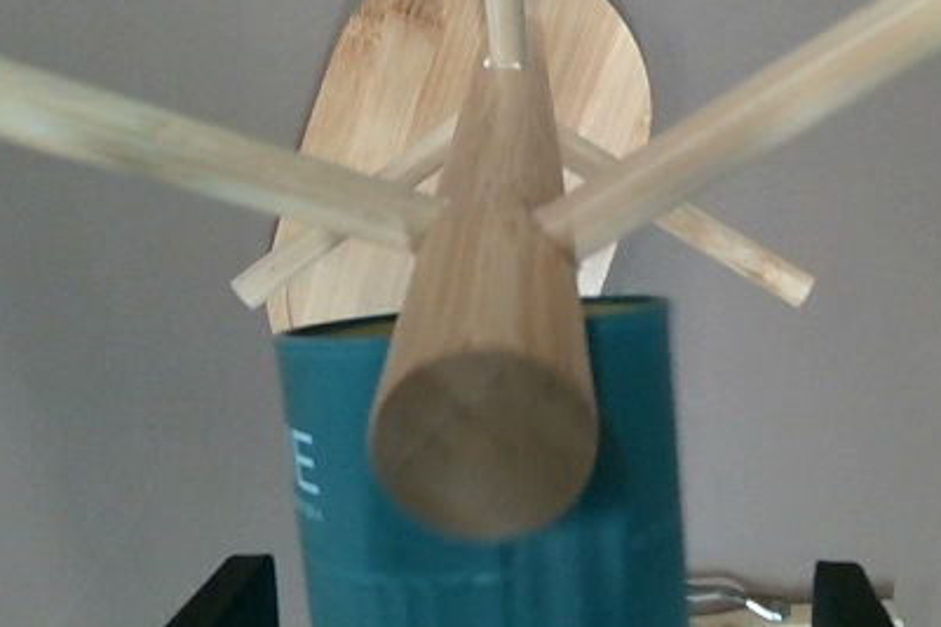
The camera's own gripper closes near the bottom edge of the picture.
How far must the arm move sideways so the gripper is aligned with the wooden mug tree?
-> 0.1 cm to the left
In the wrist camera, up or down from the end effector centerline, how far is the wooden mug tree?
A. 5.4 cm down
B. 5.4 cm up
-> B
